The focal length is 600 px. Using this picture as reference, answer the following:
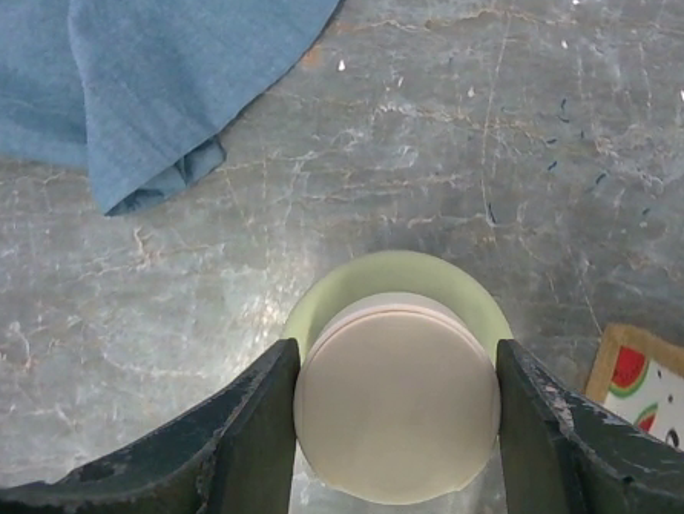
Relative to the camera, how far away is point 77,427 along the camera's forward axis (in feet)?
1.15

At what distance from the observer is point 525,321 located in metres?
0.33

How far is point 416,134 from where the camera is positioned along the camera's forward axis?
13.02 inches

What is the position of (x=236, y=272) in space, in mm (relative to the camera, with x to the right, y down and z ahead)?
(-58, 9, 342)

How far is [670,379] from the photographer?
9.95 inches

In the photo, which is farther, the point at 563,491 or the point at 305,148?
the point at 305,148

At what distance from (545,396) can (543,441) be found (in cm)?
1.3

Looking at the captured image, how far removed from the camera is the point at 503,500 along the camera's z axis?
32.8 centimetres

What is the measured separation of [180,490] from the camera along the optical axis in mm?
69

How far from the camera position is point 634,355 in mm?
293

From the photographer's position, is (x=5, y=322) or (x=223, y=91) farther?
(x=5, y=322)

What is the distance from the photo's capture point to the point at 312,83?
33.6 cm

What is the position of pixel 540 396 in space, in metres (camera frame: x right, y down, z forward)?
(0.034, 0.024, 0.100)

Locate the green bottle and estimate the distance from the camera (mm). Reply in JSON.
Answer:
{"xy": [396, 267], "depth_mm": 163}

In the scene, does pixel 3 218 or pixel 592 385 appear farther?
pixel 3 218

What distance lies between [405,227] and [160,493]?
0.904ft

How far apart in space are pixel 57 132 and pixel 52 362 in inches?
5.01

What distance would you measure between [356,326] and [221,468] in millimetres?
57
